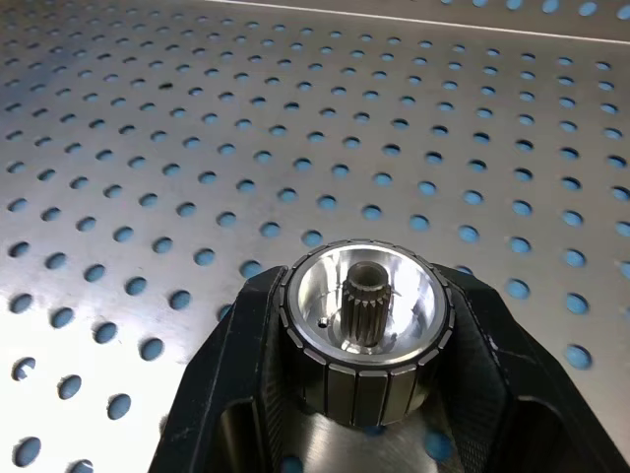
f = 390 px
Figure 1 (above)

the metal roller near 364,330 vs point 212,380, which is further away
The metal roller near 364,330
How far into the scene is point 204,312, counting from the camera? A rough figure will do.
11 cm
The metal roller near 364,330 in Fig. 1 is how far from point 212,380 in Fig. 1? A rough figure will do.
3 cm
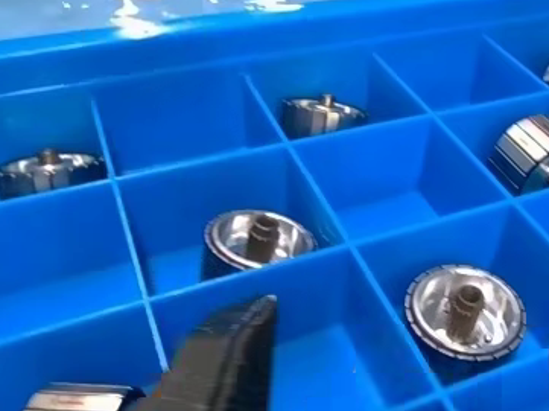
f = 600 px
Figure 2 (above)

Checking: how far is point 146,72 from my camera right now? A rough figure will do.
21 cm
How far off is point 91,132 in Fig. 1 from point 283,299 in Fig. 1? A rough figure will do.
14 cm
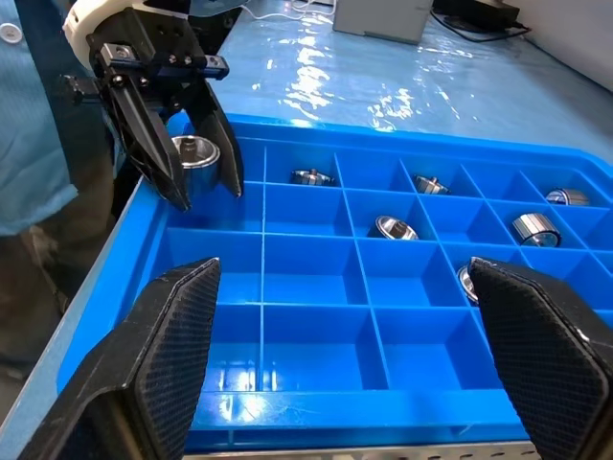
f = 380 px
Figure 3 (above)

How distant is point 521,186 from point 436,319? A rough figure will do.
18 cm
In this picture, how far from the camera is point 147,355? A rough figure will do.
6 cm
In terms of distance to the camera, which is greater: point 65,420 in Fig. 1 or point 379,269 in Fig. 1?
Point 65,420 in Fig. 1
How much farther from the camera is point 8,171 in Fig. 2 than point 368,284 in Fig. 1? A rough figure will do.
12 cm
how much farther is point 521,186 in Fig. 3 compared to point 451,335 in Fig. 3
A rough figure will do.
10 cm
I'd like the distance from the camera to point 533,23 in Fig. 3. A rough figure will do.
83 cm
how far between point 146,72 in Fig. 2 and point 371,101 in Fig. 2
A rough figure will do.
9 cm
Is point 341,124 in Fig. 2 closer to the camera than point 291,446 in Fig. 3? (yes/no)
No
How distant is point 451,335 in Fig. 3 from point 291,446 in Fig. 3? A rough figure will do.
12 cm
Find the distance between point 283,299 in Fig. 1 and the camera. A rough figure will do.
8 cm
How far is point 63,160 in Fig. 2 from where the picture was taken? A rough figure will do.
20 cm
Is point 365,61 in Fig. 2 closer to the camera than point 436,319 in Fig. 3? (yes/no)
No
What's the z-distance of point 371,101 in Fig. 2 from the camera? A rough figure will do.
24 cm
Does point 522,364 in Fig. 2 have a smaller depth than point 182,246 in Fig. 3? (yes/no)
Yes
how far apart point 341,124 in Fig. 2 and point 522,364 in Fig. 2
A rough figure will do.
12 cm
